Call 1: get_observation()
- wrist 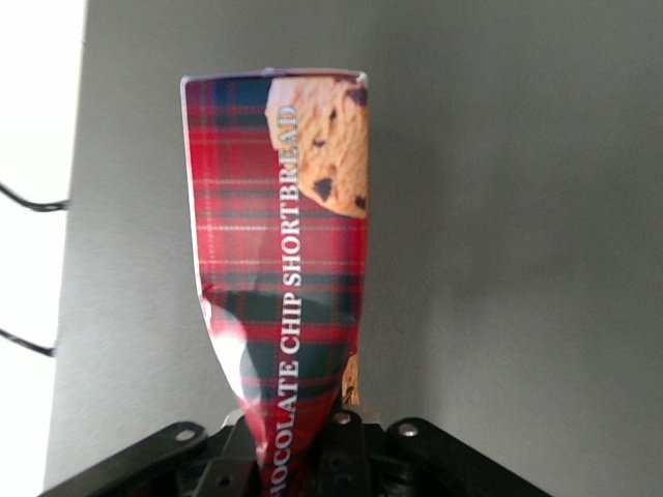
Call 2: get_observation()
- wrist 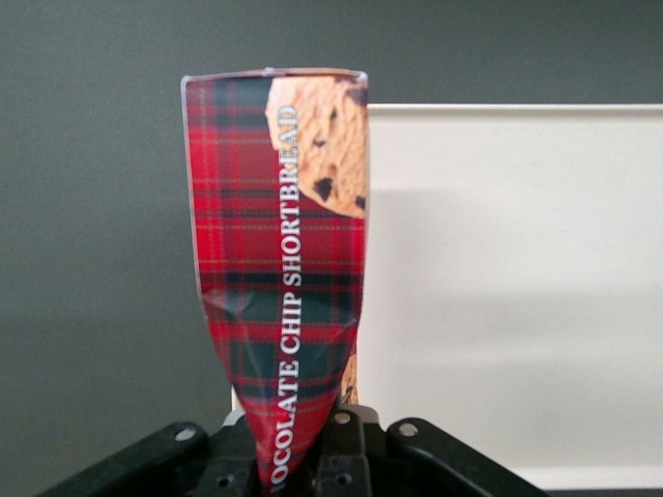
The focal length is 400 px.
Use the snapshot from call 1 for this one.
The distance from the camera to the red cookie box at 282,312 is 8.7 cm.
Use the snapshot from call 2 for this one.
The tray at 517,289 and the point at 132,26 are 32.2 cm apart.
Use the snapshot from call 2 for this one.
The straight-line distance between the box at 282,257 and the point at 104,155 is 25.1 cm.
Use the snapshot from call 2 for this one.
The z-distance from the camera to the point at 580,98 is 27.8 cm.
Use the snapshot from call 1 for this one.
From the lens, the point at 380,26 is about 19.0 cm away.
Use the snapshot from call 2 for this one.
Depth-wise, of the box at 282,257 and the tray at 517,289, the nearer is the box.
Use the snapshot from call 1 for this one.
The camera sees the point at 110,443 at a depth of 25.4 cm.
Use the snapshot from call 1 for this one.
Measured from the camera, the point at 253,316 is 8.7 cm away.
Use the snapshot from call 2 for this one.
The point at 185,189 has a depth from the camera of 27.8 cm.
